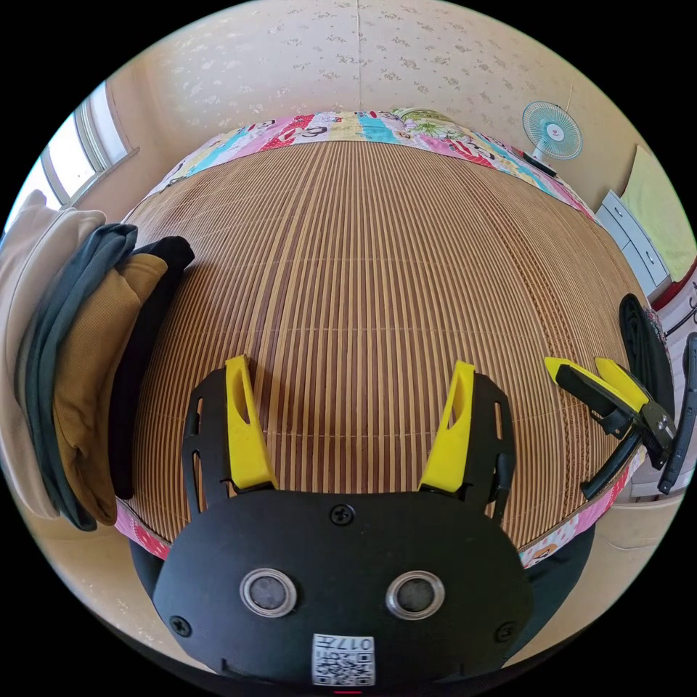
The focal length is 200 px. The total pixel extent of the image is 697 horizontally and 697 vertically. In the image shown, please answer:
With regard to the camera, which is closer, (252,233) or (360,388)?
(360,388)

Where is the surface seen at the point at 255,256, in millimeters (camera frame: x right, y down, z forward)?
(-96, -101, 180)

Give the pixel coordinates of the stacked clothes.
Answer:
(65, 362)

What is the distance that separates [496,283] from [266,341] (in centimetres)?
21.7

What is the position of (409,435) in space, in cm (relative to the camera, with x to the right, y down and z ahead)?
(3.7, 5.0, 12.1)

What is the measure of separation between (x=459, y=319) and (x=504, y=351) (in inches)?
1.84

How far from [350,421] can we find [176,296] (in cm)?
22.8

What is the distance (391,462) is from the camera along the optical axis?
0.12 meters

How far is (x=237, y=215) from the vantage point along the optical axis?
21.4 cm

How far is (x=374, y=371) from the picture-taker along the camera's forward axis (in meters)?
0.14

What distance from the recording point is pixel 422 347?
14.2 centimetres

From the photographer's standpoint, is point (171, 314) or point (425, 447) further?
point (171, 314)

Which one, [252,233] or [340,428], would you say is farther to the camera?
[252,233]

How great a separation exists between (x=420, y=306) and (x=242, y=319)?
145 mm

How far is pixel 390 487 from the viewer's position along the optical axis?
4.40 inches

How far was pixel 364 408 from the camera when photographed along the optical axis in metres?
0.13

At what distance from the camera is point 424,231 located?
0.19 metres

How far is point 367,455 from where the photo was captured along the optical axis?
118mm
